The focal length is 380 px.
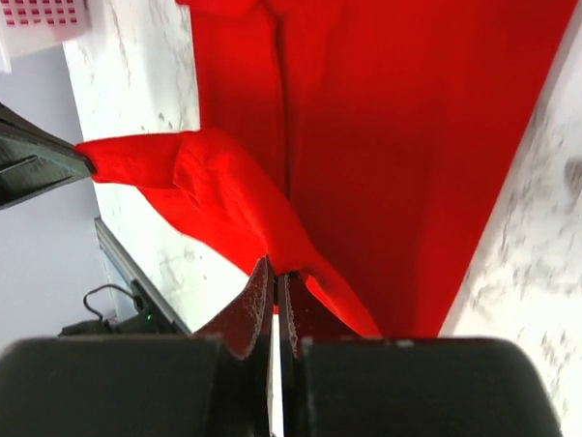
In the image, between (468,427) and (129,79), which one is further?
(129,79)

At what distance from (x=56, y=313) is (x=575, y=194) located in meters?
1.00

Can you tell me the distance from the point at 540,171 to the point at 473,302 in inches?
2.81

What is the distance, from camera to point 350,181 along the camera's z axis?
0.22 m

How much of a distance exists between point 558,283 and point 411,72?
0.11 m

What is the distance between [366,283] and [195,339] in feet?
0.68

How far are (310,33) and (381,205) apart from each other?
9.9 cm

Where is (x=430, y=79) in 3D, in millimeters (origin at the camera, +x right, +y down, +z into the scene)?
(60, -60, 163)

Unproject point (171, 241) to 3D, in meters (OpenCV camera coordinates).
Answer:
(-0.153, 0.029, 0.482)

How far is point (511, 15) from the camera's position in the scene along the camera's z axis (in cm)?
13.2

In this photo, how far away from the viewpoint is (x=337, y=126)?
8.28 inches

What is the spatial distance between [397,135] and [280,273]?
0.10 meters

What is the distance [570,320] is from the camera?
0.508 feet

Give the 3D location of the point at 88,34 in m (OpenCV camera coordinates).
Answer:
(-0.264, -0.240, 0.480)

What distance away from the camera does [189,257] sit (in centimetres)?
45.6

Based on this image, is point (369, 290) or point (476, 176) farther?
point (369, 290)

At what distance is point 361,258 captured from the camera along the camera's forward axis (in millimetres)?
230

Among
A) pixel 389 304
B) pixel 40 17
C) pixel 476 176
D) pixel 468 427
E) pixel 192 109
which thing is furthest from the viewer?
pixel 40 17

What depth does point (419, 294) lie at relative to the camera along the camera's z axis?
205 mm

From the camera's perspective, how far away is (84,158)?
0.25 meters

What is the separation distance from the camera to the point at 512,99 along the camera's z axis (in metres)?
0.14

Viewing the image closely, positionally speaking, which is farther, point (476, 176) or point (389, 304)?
point (389, 304)

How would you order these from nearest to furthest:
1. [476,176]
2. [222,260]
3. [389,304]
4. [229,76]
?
1. [476,176]
2. [389,304]
3. [229,76]
4. [222,260]
